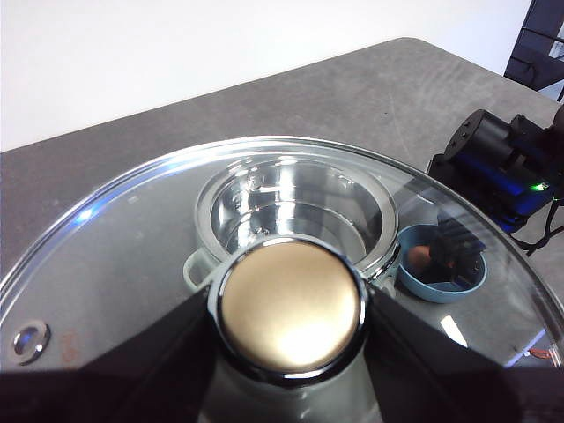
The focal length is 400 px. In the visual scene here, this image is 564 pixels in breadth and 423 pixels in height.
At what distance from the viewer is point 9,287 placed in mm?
167

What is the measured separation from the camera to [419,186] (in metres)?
0.213

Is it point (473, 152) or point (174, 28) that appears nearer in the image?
point (473, 152)

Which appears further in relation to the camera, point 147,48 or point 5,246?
point 147,48

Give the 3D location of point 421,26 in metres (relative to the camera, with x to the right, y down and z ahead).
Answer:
(0.399, -0.556, 1.206)

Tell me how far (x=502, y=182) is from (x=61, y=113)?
762mm

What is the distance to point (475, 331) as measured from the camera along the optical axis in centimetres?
47.0

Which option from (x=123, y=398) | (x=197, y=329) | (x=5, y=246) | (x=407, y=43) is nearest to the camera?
(x=123, y=398)

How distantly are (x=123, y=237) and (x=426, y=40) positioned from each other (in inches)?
51.11

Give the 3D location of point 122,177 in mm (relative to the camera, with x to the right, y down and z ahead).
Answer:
(-81, -17, 197)

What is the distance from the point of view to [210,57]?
881mm

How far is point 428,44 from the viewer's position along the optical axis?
113.4 centimetres

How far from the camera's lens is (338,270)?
10.7cm

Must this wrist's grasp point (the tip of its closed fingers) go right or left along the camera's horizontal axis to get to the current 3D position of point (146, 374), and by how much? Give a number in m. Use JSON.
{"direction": "left", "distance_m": 0.027}

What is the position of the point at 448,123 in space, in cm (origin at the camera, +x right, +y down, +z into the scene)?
(33.5, -18.5, 84.0)

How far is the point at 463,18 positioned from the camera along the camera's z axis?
1.291m

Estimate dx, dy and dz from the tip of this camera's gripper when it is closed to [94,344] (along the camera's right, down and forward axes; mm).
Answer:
(-82, 29, 37)

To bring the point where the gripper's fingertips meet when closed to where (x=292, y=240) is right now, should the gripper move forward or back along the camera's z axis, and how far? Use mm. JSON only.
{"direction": "back", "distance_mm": 19}

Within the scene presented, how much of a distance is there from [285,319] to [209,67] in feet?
2.911

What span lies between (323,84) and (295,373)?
3.110ft

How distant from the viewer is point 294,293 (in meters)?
0.103

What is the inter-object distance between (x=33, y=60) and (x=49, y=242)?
0.667 meters

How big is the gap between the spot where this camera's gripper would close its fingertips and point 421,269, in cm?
38.8

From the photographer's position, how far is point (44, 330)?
16.7 cm

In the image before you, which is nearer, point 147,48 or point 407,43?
point 147,48

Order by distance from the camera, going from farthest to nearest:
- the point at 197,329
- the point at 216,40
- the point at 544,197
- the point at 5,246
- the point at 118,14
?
the point at 216,40
the point at 118,14
the point at 5,246
the point at 544,197
the point at 197,329

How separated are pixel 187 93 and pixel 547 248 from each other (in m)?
0.756
